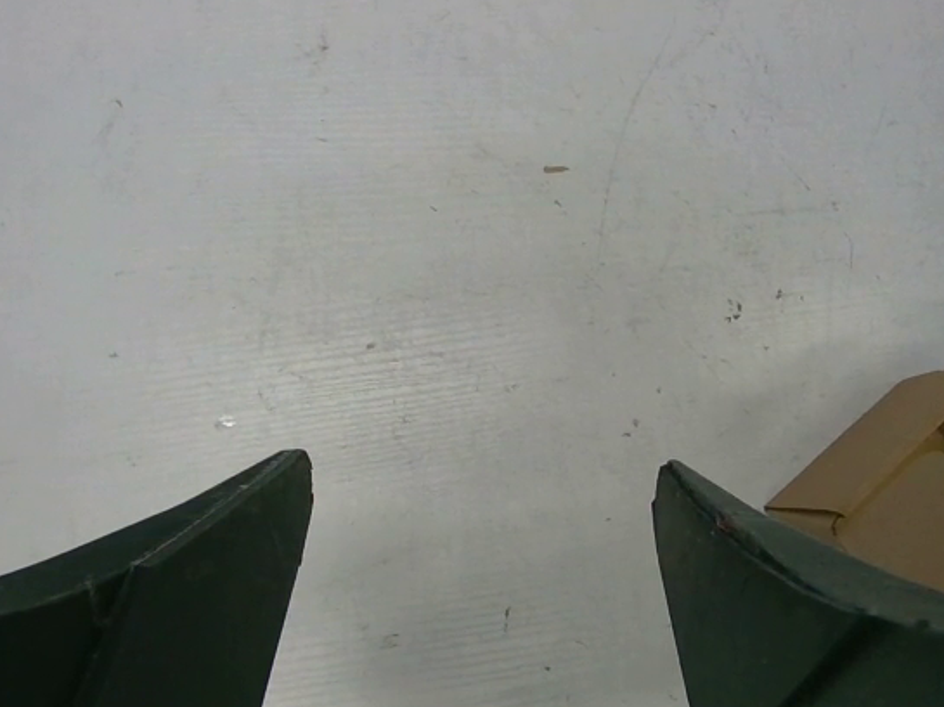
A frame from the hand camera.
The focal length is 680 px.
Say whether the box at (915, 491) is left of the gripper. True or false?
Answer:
false
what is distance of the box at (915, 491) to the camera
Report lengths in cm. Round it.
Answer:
It's 28 cm away.
